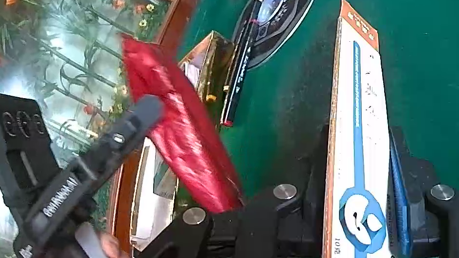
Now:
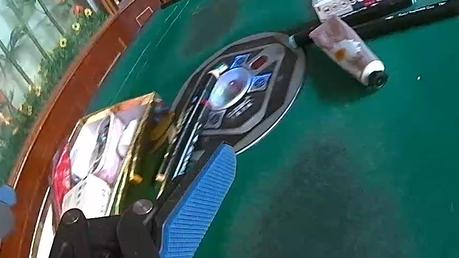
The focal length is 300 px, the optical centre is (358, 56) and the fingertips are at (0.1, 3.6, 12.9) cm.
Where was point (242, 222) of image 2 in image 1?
[282, 95]
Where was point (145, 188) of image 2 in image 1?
[219, 102]
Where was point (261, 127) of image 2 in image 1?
[294, 22]
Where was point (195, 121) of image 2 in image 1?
[246, 38]
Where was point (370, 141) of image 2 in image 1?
[367, 4]
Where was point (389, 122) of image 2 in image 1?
out of view
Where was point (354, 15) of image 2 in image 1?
out of view
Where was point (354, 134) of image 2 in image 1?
[355, 1]
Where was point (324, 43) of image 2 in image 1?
out of view
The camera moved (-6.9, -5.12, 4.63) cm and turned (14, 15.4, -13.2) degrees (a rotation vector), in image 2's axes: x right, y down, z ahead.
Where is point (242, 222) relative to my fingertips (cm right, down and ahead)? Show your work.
Same point in image 1: (282, 95)
Lens distortion: too large to triangulate
Depth ≈ 19.1 cm
Right of the camera ≈ -8.8 cm
Down from the camera ≈ 12.6 cm
Offset = (right, down, depth) − fingertips = (-8.8, 12.6, 19.1) − (0.1, 3.6, 12.9) = (-8.9, 9.0, 6.2) cm
Between the fingers? no
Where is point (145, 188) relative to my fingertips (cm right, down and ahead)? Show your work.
Same point in image 1: (219, 102)
Lens distortion: too large to triangulate
Depth ≈ 23.2 cm
Right of the camera ≈ -22.3 cm
Down from the camera ≈ 13.8 cm
Offset = (right, down, depth) − fingertips = (-22.3, 13.8, 23.2) − (0.1, 3.6, 12.9) = (-22.4, 10.2, 10.3) cm
Between the fingers? no
